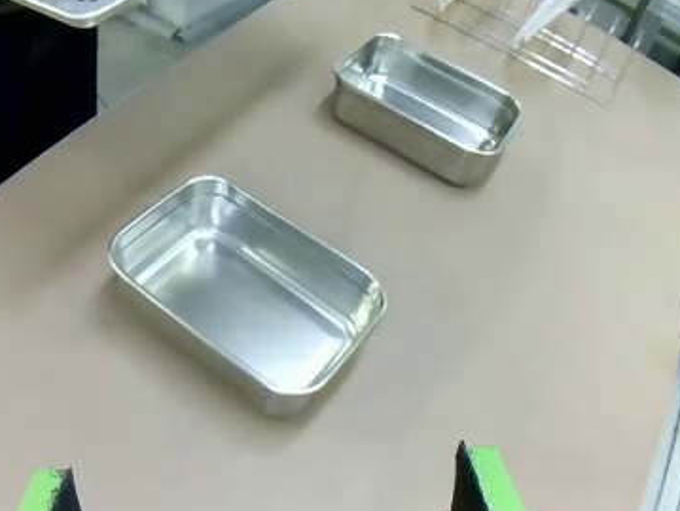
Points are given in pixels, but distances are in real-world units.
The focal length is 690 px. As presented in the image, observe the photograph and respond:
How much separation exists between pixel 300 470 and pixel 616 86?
29.21 inches

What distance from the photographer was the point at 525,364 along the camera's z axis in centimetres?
56.4

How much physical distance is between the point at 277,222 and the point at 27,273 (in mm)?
204

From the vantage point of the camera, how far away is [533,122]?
0.803m

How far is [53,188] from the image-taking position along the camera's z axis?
56.8 cm

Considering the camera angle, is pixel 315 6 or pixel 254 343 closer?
pixel 254 343

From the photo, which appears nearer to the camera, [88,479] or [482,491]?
[482,491]

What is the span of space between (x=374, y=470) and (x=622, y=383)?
10.06 inches

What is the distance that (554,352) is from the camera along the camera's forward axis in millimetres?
579

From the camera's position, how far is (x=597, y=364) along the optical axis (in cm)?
58.3

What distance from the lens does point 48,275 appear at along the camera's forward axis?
50.9cm

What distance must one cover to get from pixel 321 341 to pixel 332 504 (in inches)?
5.23

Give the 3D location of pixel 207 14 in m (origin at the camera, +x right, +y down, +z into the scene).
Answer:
(-0.476, -0.904, 2.422)

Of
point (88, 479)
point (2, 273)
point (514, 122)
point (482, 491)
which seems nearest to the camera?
point (482, 491)

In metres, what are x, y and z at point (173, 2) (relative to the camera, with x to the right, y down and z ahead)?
(-0.578, -0.912, 2.301)

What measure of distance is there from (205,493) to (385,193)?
13.43 inches

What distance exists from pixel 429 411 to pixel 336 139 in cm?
30.8

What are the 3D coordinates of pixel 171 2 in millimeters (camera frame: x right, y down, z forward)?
(-588, -916, 2310)

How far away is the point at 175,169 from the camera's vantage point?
0.616 meters

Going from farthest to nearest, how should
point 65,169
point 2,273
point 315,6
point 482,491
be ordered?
point 315,6
point 65,169
point 2,273
point 482,491

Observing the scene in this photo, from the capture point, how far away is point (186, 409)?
0.465 meters

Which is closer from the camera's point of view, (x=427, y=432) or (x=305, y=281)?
(x=427, y=432)

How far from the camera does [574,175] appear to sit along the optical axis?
75.5 cm
